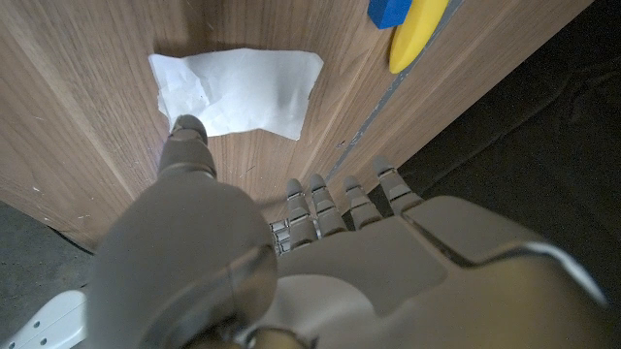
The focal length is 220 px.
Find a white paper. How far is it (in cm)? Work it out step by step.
Position in the image: (243, 87)
Edge pixels: (160, 89), (308, 96)
Size in pixels = √((308 − 160)² + (96 − 89)²) = 148 px
Physical size ≈ 14.9 cm
Distance from the camera = focal length × physical size ÷ size in pixels = 220 × 14.9 ÷ 148 = 22.1 cm
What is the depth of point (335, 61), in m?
0.240
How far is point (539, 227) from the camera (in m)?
0.399
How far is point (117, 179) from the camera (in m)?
0.276
